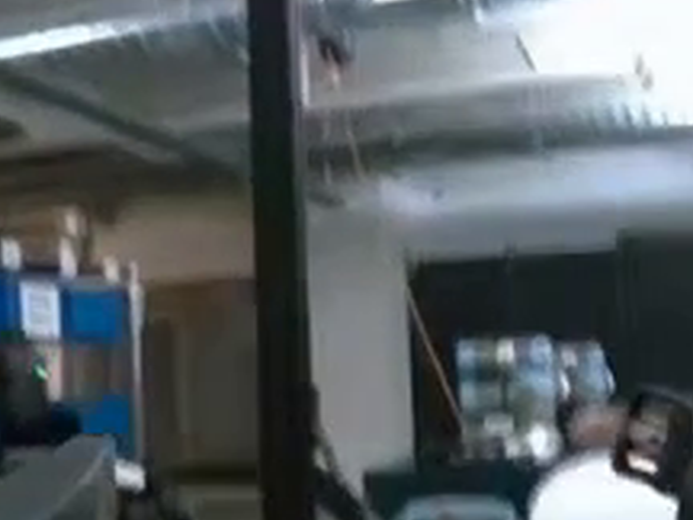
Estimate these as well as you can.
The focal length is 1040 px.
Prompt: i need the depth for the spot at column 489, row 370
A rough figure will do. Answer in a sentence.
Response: The spot at column 489, row 370 lies at roughly 307 centimetres from the camera.

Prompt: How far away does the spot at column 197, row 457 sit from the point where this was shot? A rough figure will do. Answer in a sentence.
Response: The z-distance from the camera to the spot at column 197, row 457 is 432 centimetres.

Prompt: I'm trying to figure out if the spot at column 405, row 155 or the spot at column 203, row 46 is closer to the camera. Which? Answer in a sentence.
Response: The spot at column 405, row 155 and the spot at column 203, row 46 differ in depth, and the closer of them is the spot at column 203, row 46.

